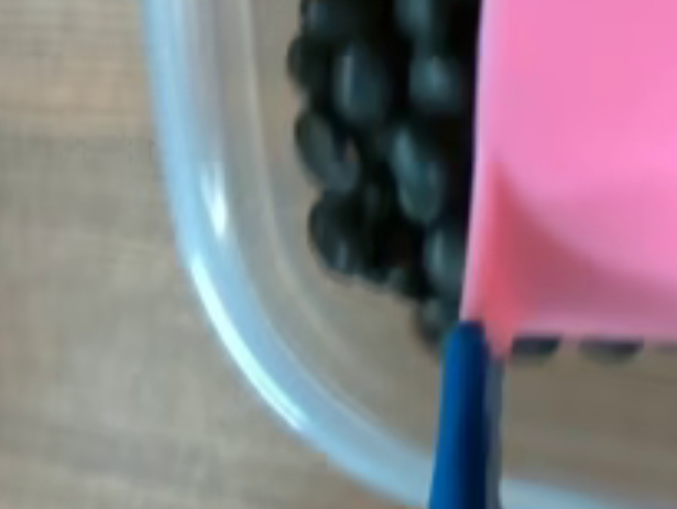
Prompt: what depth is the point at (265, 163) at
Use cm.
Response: 13.4cm.

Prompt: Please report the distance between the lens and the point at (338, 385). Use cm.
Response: 13.6cm.

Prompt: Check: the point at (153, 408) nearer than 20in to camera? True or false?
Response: True.

